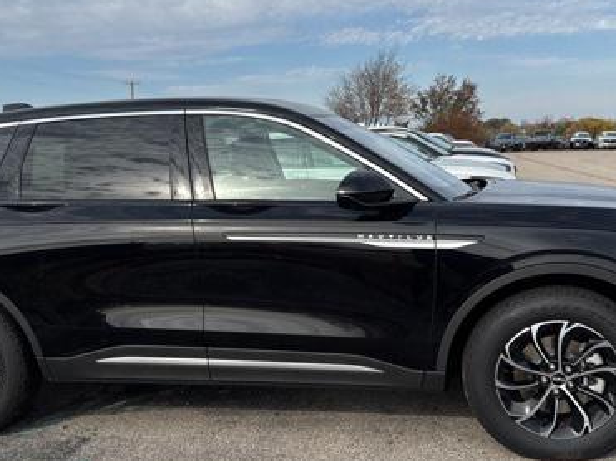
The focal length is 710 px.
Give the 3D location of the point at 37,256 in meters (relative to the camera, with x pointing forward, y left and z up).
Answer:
(3.66, 1.42, -0.13)

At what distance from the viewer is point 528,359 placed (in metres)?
3.43

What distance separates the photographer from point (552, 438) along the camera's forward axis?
3437 mm

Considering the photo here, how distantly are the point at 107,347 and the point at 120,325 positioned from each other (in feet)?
0.49

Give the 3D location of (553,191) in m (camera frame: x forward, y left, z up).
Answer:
(3.97, -1.36, 0.21)

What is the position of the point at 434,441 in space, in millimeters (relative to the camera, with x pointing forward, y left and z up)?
(3690, -656, -1103)

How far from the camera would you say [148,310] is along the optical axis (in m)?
3.64

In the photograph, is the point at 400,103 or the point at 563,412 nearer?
the point at 563,412

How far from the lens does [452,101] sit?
56526mm

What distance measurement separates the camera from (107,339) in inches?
145

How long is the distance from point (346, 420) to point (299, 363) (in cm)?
63

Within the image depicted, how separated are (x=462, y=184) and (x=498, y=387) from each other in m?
1.21

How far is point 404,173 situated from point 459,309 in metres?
0.73

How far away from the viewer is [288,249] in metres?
3.48

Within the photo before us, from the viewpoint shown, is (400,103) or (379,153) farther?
(400,103)

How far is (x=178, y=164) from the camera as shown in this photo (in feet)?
12.1

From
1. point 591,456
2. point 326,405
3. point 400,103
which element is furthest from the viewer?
point 400,103

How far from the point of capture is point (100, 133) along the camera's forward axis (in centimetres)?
380

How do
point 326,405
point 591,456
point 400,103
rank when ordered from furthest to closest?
1. point 400,103
2. point 326,405
3. point 591,456

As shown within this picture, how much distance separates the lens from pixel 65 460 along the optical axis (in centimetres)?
358

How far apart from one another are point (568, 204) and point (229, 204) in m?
1.68

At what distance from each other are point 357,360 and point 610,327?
3.89ft
